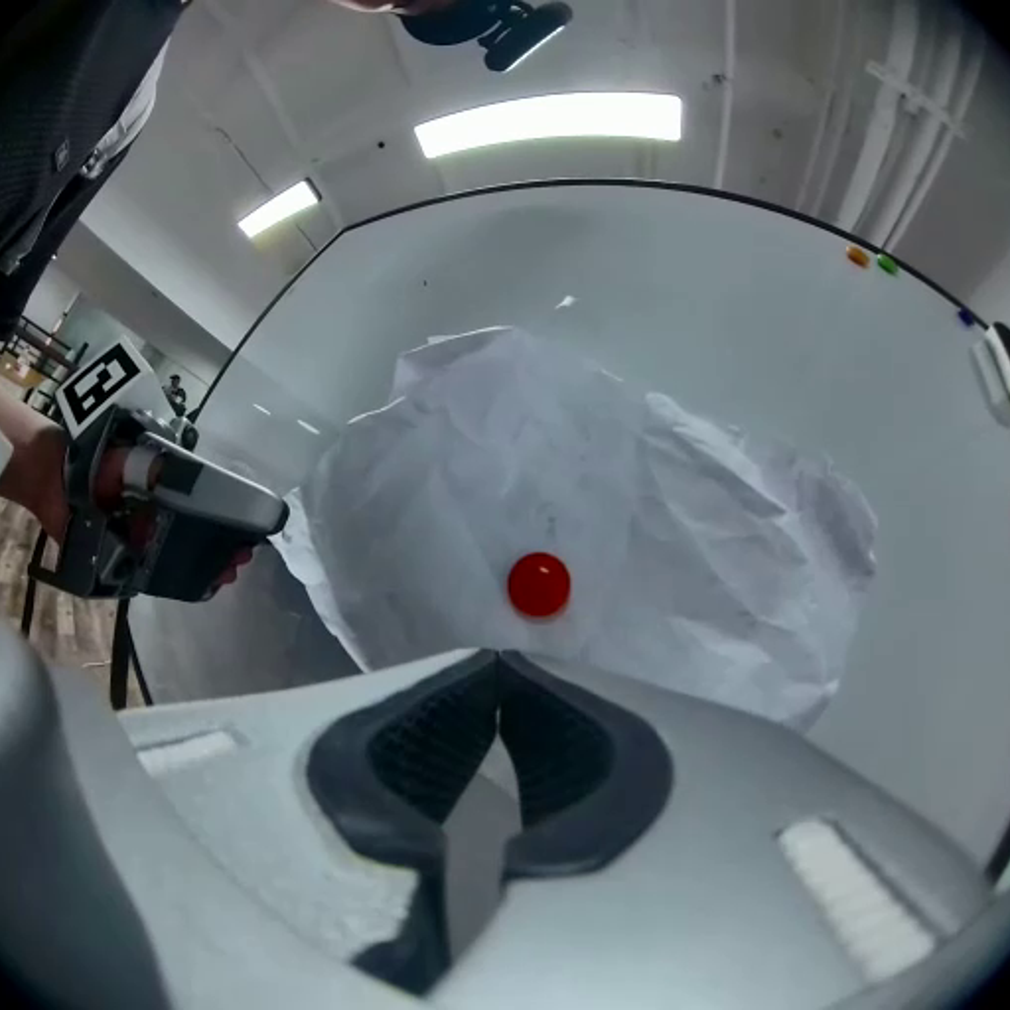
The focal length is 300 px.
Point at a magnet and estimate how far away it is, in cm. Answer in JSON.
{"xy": [539, 586], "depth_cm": 13.8}
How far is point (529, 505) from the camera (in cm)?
15.5
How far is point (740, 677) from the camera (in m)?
0.088
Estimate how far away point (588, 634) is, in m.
0.125
